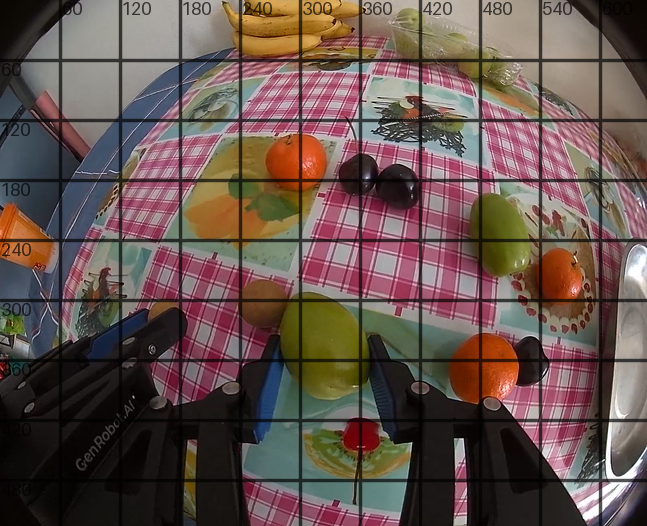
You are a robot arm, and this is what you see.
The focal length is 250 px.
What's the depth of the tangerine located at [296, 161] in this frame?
13.9 cm
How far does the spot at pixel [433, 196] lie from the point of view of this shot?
15.0 cm
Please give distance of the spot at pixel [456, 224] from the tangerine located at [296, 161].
10.9 cm
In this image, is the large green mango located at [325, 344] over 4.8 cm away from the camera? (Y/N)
Y
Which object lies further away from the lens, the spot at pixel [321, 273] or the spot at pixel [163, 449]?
the spot at pixel [321, 273]
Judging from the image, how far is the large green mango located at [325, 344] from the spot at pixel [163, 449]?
7.3 cm
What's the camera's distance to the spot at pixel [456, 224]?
14.2 cm
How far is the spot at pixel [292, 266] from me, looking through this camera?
14.7 cm
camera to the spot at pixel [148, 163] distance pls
21.5 cm
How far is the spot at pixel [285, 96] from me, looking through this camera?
21.1 cm
